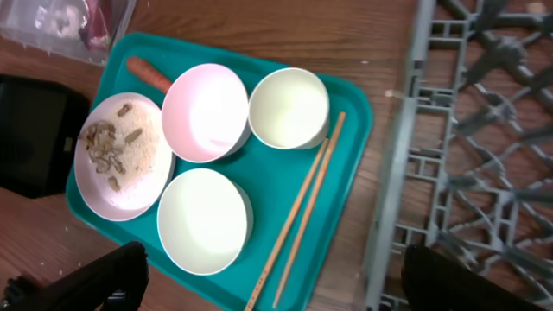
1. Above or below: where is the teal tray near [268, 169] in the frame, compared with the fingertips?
Above
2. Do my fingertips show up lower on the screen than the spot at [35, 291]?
No
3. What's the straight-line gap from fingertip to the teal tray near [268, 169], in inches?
About 9.9 inches
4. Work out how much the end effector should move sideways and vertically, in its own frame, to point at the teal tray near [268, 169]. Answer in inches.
0.3 inches to the left, 3.5 inches down
